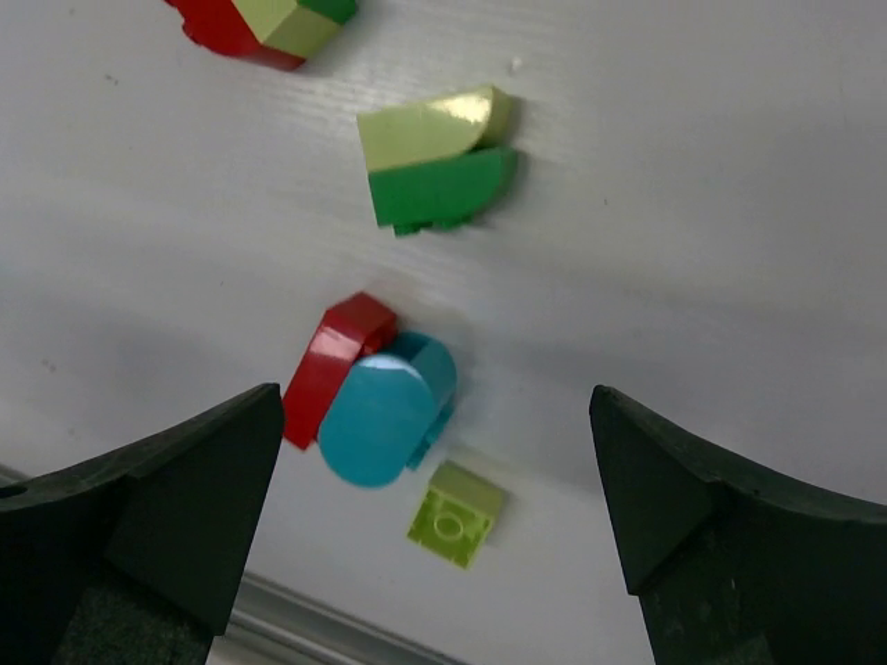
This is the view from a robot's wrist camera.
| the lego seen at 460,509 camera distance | 22.9 centimetres |
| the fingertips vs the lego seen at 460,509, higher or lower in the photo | higher |
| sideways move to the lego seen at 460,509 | 0.8 centimetres to the right |
